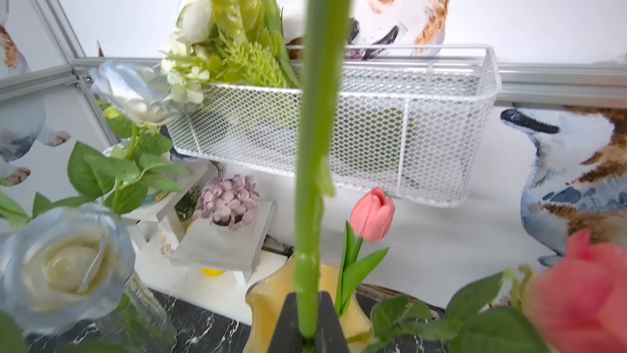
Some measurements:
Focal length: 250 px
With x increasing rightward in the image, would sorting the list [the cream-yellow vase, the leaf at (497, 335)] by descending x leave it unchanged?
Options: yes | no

no

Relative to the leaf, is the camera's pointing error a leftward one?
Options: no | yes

yes

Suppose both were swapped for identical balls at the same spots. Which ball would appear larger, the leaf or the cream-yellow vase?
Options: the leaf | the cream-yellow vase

the leaf

